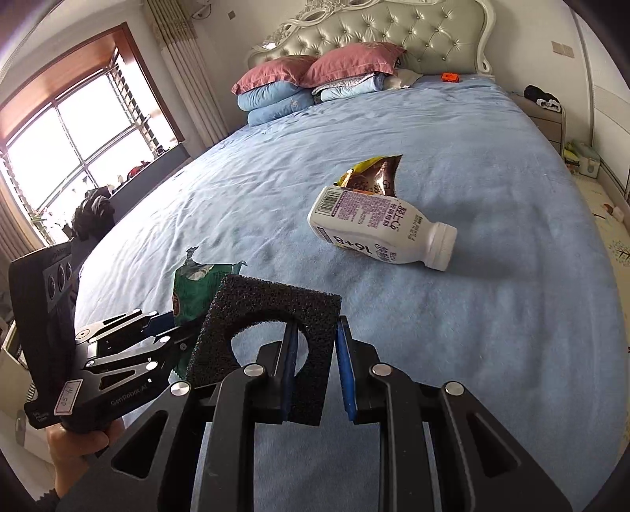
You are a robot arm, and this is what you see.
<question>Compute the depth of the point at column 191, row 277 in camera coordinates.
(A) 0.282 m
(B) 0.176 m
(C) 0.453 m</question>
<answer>B</answer>
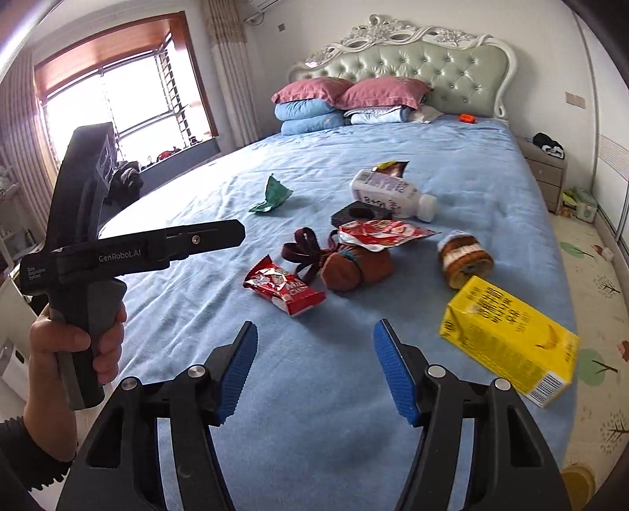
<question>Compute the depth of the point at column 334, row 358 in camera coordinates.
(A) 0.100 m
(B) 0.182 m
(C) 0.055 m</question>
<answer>B</answer>
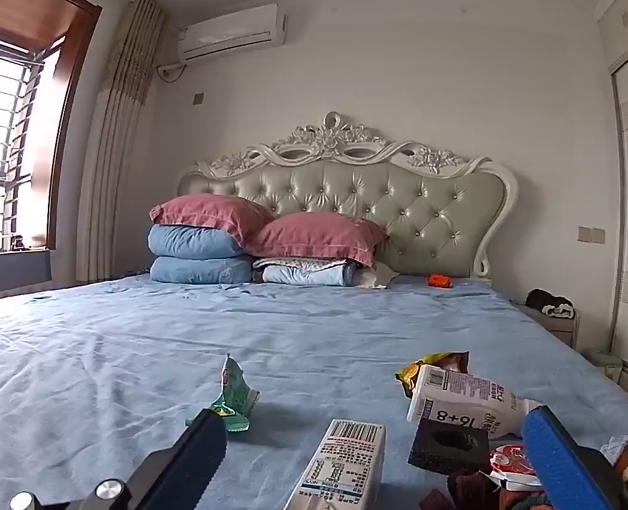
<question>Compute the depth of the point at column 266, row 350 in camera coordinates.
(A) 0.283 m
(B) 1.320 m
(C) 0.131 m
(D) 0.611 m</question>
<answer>D</answer>
